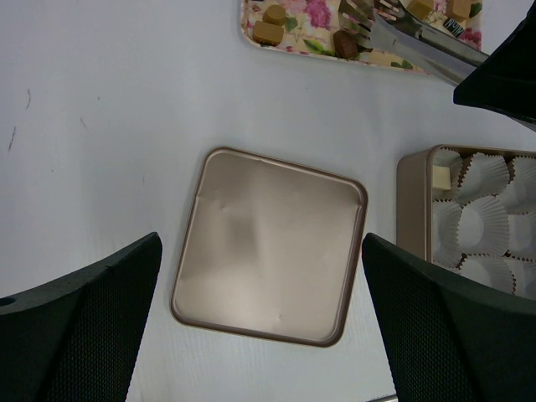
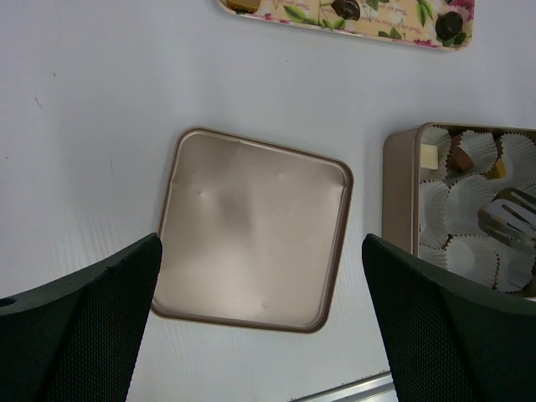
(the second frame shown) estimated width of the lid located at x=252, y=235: 19 cm
